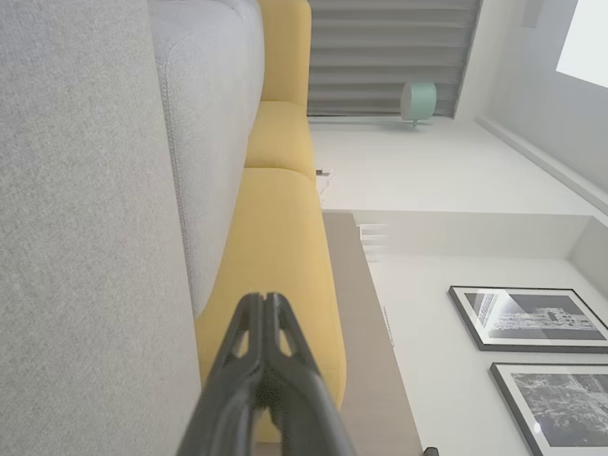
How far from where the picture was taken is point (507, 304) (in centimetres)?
193.9

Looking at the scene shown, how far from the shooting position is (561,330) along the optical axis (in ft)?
5.874

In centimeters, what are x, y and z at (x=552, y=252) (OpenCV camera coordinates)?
(138.2, 14.4, 236.3)

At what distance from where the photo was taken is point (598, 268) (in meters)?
2.139

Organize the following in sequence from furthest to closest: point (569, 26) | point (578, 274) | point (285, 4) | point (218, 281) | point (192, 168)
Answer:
point (569, 26) → point (285, 4) → point (578, 274) → point (218, 281) → point (192, 168)

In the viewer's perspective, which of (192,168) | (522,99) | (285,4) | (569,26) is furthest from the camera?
(522,99)

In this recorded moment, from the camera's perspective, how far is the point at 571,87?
2.827 metres

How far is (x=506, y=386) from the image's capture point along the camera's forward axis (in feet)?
4.856

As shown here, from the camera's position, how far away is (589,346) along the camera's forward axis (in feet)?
5.574

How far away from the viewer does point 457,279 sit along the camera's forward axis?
2147 millimetres

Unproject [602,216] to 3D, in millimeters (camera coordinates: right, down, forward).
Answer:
(1577, -55, 2270)

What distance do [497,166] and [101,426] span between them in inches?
118.70

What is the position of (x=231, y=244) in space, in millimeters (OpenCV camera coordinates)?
(-217, 50, 1190)

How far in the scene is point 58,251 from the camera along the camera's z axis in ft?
0.690

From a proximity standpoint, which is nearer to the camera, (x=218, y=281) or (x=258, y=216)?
(x=218, y=281)

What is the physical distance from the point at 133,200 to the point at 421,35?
3.756 metres

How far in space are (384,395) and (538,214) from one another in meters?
1.594

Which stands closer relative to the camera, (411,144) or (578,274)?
(578,274)

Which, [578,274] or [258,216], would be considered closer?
[258,216]

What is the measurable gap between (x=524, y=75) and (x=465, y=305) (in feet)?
7.483

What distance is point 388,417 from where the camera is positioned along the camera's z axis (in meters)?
1.088

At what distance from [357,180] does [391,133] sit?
1064mm

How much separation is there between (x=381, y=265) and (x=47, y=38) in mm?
2094
